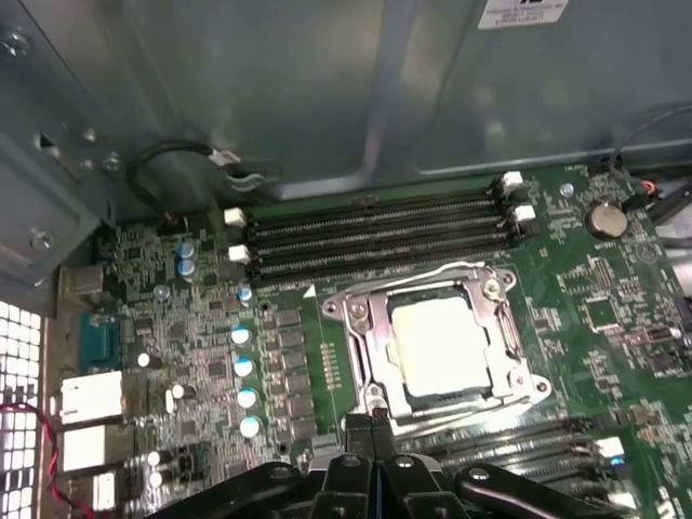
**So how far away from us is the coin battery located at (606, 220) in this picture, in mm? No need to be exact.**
235 millimetres

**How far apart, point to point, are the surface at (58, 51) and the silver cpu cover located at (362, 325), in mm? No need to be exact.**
156 millimetres

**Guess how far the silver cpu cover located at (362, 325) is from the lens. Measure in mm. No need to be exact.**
209 millimetres

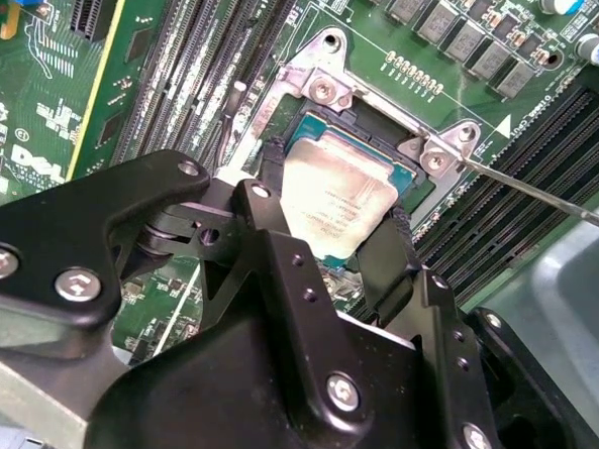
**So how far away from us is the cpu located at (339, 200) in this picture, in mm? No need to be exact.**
146 millimetres

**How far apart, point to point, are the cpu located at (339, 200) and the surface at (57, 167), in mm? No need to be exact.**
112 millimetres

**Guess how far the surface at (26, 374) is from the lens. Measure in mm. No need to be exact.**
56 millimetres

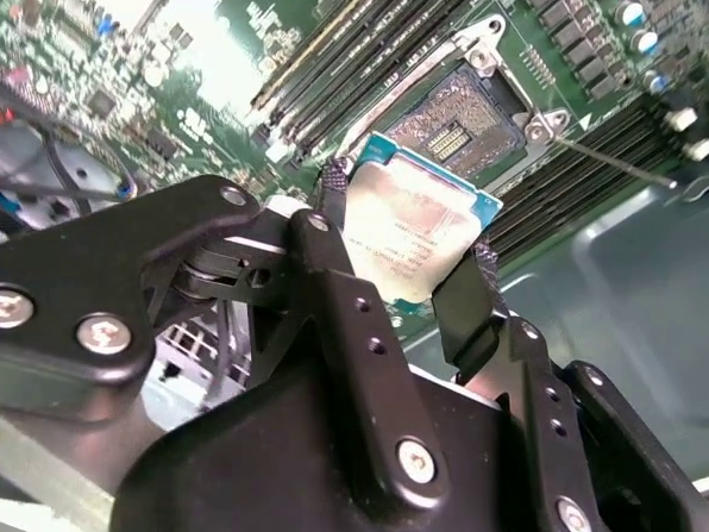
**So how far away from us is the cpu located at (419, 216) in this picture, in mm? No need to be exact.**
144 millimetres

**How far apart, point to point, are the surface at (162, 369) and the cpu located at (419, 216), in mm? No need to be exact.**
151 millimetres

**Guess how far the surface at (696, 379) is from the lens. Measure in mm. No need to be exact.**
172 millimetres

